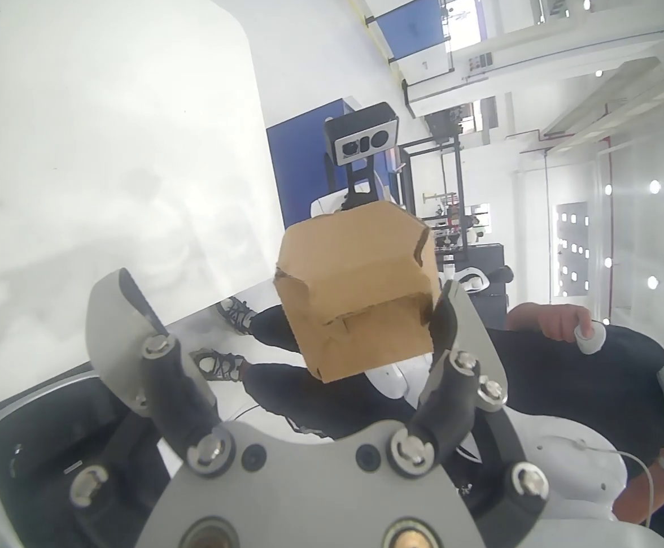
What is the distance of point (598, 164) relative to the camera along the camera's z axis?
17.942 feet

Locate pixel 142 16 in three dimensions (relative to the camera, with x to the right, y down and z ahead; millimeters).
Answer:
(-298, -407, 369)

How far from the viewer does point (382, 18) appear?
3.852m

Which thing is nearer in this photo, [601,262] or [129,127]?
[129,127]

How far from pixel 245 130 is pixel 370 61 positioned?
4.487 metres

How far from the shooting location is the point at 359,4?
3.529 m

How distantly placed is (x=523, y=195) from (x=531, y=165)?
0.691 metres

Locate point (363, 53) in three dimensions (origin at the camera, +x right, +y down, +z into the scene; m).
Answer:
(0.448, -3.108, 3.691)

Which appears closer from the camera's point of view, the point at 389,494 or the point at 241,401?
the point at 389,494

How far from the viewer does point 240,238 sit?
54.8 centimetres

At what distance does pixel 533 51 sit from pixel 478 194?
2.896 metres

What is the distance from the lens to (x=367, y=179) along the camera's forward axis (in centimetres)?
32.5

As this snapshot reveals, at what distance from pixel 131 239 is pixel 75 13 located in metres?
0.306

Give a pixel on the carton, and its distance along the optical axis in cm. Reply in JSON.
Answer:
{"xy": [359, 288], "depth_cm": 12.0}

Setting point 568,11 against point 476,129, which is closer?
point 568,11

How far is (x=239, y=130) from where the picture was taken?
0.562 meters

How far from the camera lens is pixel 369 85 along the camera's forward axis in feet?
12.594

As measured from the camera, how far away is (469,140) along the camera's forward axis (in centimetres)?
657.4
